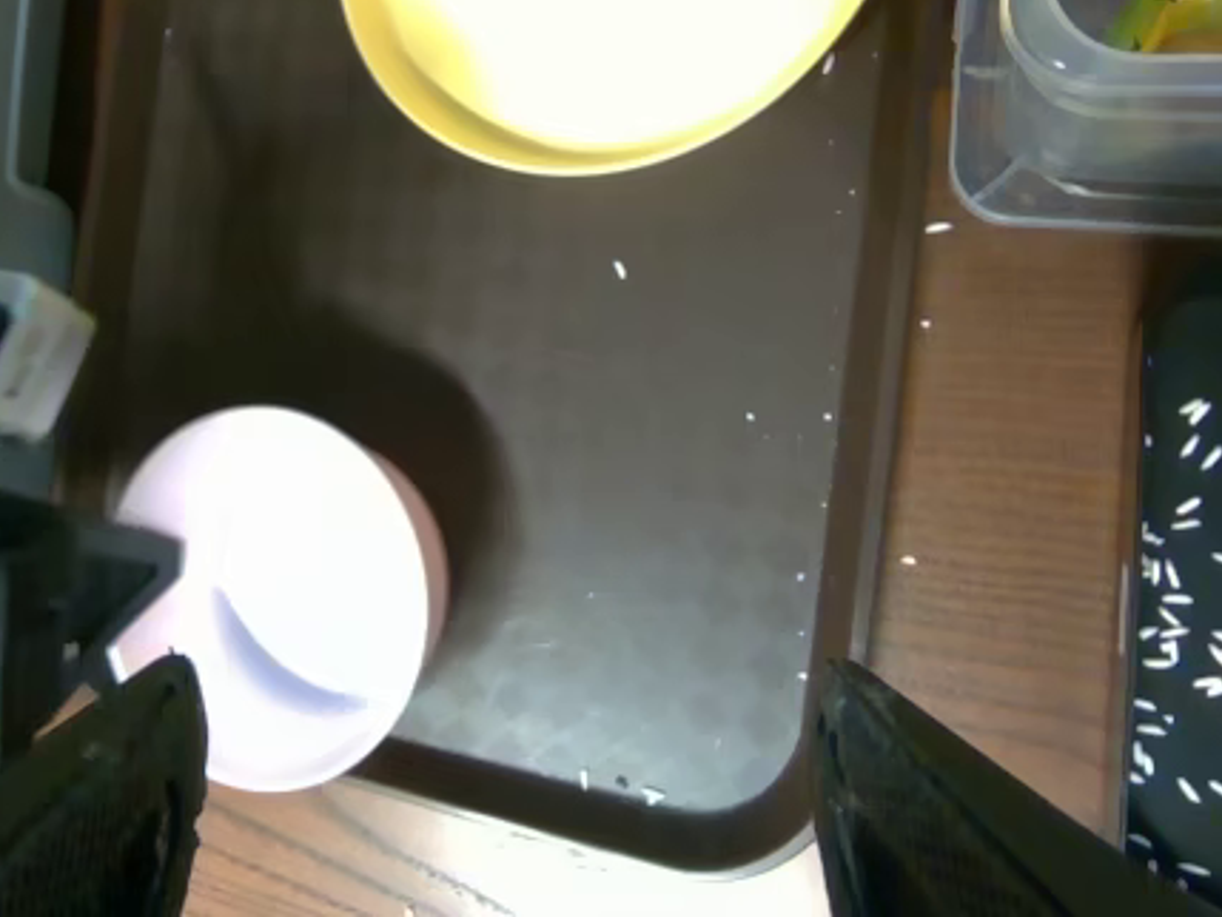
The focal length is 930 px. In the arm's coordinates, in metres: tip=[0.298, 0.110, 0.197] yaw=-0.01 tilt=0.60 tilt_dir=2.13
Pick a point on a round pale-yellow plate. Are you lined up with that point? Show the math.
Round pale-yellow plate: at (591, 24)
Where the gripper would land if it went straight down: (730, 557)
Error right in the picture ≈ -0.042 m
Error up in the picture ≈ 0.175 m
Picture right, in the arm's axes = (cos(yaw), sin(yaw)) = (cos(-0.01), sin(-0.01)) = (1.000, -0.010)
Picture up, in the arm's axes = (-sin(yaw), cos(yaw)) = (0.010, 1.000)
Move = error right × picture right + error up × picture up = -0.042 × (1.000, -0.010) + 0.175 × (0.010, 1.000) = (-0.040, 0.175) m
Target = tip + move = (0.298, 0.110) + (-0.040, 0.175) = (0.258, 0.285) m
Length of the move = √((-0.040)² + 0.175²) = 0.180 m
Lined up (within 0.02 m)? 0.180 ≥ 0.02, so no
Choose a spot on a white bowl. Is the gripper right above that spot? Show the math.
White bowl: at (297, 613)
Where the gripper would land if it went straight down: (730, 557)
Error right in the picture ≈ -0.154 m
Error up in the picture ≈ -0.027 m
Picture right, in the arm's axes = (cos(yaw), sin(yaw)) = (cos(-0.01), sin(-0.01)) = (1.000, -0.010)
Picture up, in the arm's axes = (-sin(yaw), cos(yaw)) = (0.010, 1.000)
Move = error right × picture right + error up × picture up = -0.154 × (1.000, -0.010) + (-0.027) × (0.010, 1.000) = (-0.154, -0.025) m
Target = tip + move = (0.298, 0.110) + (-0.154, -0.025) = (0.144, 0.085) m
Length of the move = √((-0.154)² + (-0.025)²) = 0.156 m
Lined up (within 0.02 m)? 0.156 ≥ 0.02, so no
